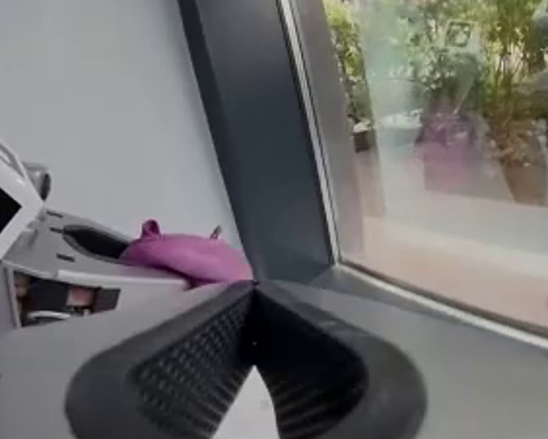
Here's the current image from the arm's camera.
Question: What's the depth to the spot at pixel (111, 109)? In cm, please. Number only.
Answer: 26.2

Question: How far does the camera sit from the spot at pixel (273, 307)? In cm, please. Number only.
Answer: 10.4

Question: Find the depth of the spot at pixel (92, 206). In cm, please. Number only.
Answer: 28.1

Question: Give the depth of the spot at pixel (138, 4) relative to the camera. In cm, please. Number only.
Answer: 23.7

Question: Identify the one closer to the camera: the spot at pixel (521, 185) or the spot at pixel (292, 272).
Answer: spot at pixel (521, 185)

Question: Estimate the camera's range to the spot at pixel (502, 65). In cm, please. Number only.
Answer: 19.7

